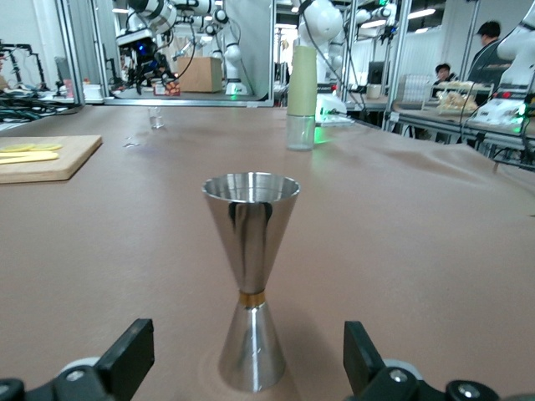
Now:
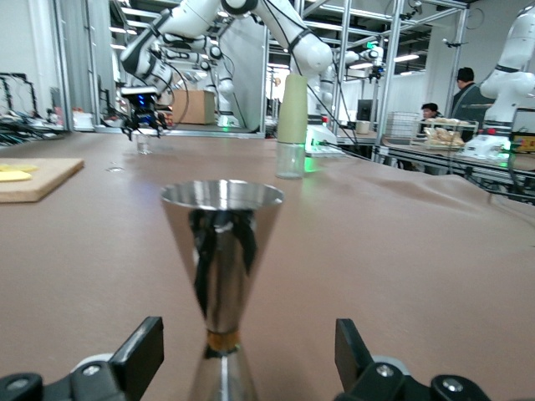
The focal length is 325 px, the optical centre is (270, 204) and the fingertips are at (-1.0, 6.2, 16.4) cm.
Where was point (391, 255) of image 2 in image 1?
[395, 225]
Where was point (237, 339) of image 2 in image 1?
[263, 298]
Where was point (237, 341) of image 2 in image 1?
[263, 300]
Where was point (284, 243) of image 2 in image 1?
[297, 215]
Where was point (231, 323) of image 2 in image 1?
[258, 285]
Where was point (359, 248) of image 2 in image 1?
[365, 219]
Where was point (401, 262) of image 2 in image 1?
[404, 232]
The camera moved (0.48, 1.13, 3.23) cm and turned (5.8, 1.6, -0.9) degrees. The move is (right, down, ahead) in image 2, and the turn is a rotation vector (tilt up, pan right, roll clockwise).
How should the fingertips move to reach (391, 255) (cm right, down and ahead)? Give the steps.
Match in image 1: (395, 225)
Lens distortion: small
With the camera's turn undone = (395, 225) rotated by (-5.8, -1.6, 0.9) degrees = (386, 260)
Disparity in x = 386 - 391 = -5 px, too small to triangulate
Estimated depth ~ 36.6 cm
Right of the camera = (x - centre x) * depth / focal length = (391 - 270) * 36.6 / 325 = 13.6 cm
Down from the camera = (y - centre y) * depth / focal length = (255 - 204) * 36.6 / 325 = 5.7 cm
From the fingertips = (right, down, depth) - fingertips = (13.6, 5.7, 36.6) - (-1.0, 6.2, 16.4) = (14.6, -0.5, 20.2) cm
Is that point where the fingertips would close? no
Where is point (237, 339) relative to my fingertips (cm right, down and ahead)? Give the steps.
Match in image 1: (263, 298)
Lens distortion: small
With the camera's turn undone = (263, 298) rotated by (-5.8, -1.6, 0.9) degrees = (252, 335)
Disparity in x = 252 - 237 = 15 px
Pixels from centre = 252 - 270 = -18 px
Depth = (focal length * move right - pixels from centre * move ahead) / disparity = (325 * 0.48 - (-18) * 3.23) / 15 = (156 - (-58.14)) / 15 = 214.14 / 15 = 14.3 cm
Right of the camera = (x - centre x) * depth / focal length = (237 - 270) * 14.3 / 325 = -1.5 cm
Down from the camera = (y - centre y) * depth / focal length = (339 - 204) * 14.3 / 325 = 5.9 cm
From the fingertips = (right, down, depth) - fingertips = (-1.5, 5.9, 14.3) - (-1.0, 6.2, 16.4) = (-0.5, -0.3, -2.1) cm
Is that point where the fingertips would close? yes
